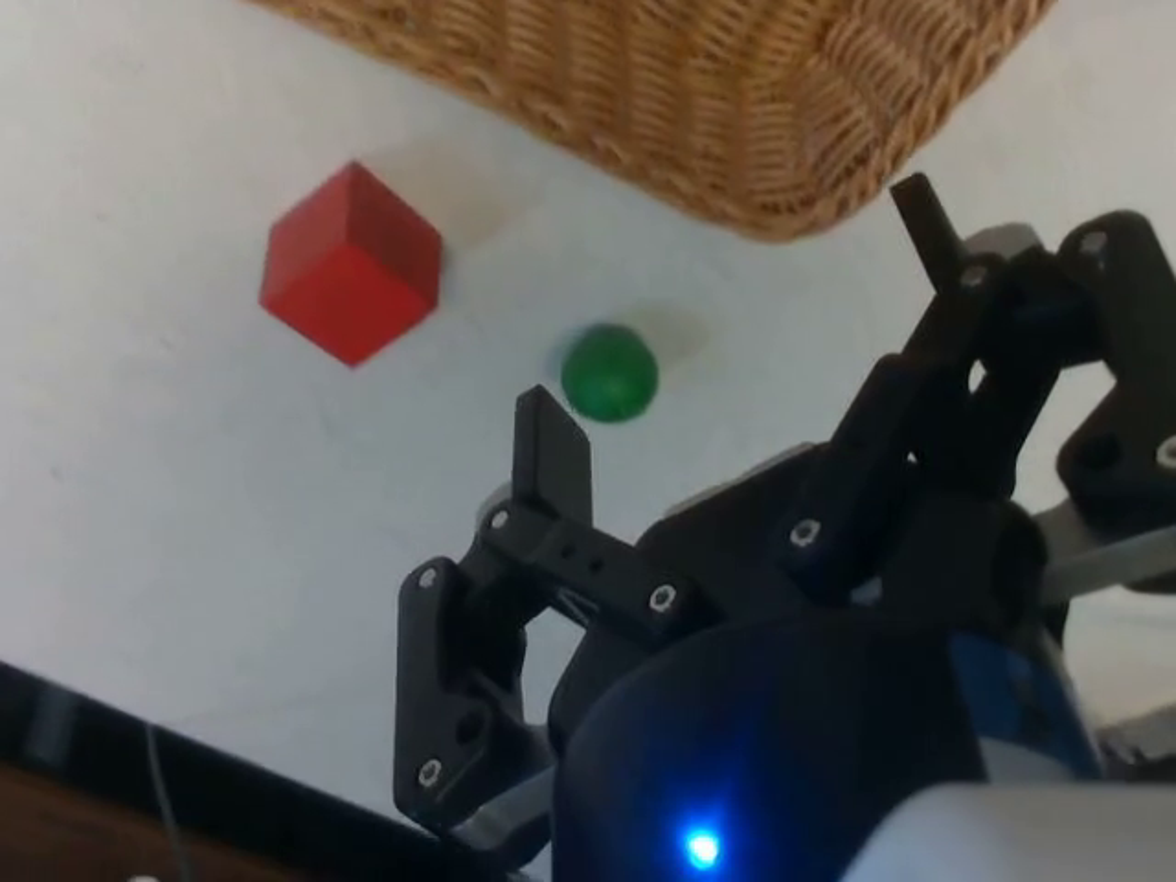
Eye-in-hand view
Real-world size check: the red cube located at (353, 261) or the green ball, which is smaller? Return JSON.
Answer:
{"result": "green ball"}
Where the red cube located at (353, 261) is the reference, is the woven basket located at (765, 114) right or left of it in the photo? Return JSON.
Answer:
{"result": "right"}
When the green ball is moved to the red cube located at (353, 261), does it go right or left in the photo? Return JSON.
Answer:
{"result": "left"}
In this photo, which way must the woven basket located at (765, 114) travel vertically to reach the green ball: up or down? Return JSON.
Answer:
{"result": "down"}
